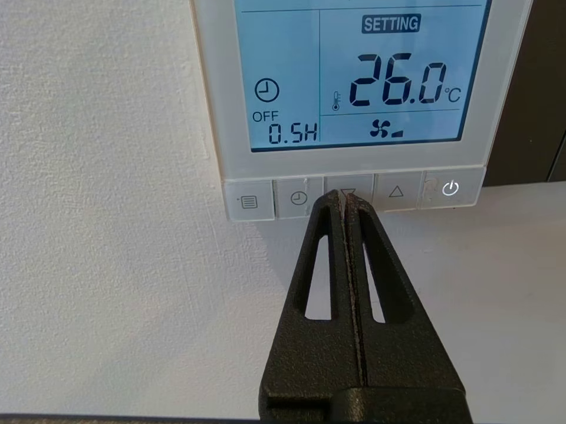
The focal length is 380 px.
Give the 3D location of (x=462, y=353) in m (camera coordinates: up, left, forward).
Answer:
(-0.072, -0.091, 0.186)

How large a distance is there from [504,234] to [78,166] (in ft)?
0.526

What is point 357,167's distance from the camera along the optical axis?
0.381ft

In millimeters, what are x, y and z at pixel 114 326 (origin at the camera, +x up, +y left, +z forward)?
(-50, 73, 171)

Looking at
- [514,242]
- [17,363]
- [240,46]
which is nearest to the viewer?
[240,46]

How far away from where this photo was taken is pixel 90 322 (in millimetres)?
168

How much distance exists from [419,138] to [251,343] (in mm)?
123

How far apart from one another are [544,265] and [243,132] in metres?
0.144

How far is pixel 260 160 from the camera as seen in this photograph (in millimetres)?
114

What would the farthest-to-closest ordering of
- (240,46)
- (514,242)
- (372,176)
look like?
(514,242) > (372,176) > (240,46)

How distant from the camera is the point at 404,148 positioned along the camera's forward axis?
0.370 feet

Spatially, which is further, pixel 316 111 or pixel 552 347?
pixel 552 347

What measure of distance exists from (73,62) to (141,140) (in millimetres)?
28

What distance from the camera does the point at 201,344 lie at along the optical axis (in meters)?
0.180

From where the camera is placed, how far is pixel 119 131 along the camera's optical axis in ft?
0.407

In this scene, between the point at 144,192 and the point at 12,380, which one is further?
the point at 12,380

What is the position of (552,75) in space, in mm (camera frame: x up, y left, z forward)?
(41, -81, 109)

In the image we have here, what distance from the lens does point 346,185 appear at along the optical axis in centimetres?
12.0

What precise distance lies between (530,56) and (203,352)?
0.175m

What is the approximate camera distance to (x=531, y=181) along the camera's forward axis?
0.132m

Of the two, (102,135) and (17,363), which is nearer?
(102,135)

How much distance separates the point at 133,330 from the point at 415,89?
0.151 m

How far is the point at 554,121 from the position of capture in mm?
118
